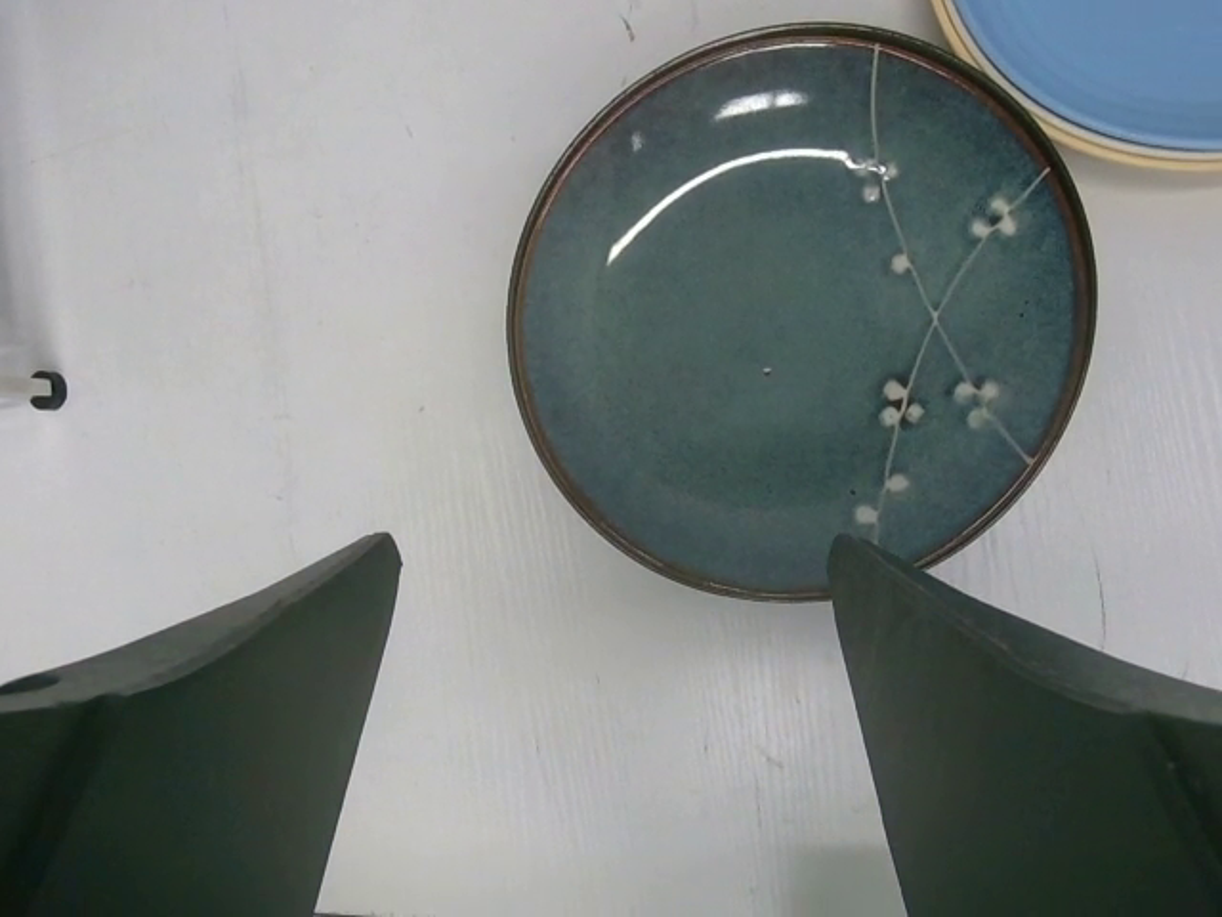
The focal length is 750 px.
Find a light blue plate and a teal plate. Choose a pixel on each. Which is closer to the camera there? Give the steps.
Light blue plate: pixel (1127, 67), depth ≈ 26.4 cm
Teal plate: pixel (804, 285), depth ≈ 29.8 cm
Depths: 26.4 < 29.8
Closer to the camera: light blue plate
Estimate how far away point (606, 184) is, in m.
0.31
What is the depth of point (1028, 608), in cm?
29.2
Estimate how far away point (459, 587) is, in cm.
36.6
